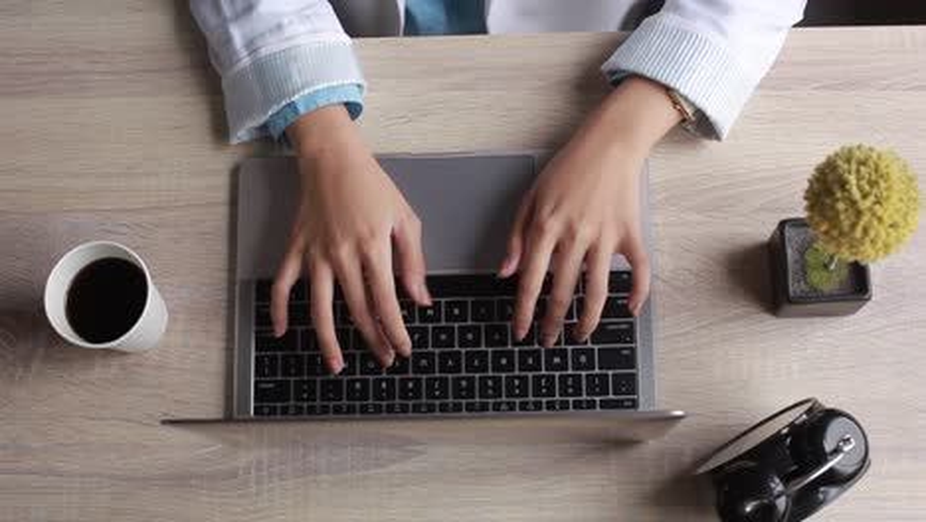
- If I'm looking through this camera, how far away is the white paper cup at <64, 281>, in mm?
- 963 millimetres
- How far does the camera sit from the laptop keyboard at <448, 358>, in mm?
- 996 millimetres
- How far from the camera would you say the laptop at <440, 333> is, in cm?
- 100.1 centimetres
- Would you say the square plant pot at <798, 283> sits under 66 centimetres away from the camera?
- No
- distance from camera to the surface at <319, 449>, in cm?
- 100.3 centimetres
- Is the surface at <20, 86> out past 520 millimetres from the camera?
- Yes
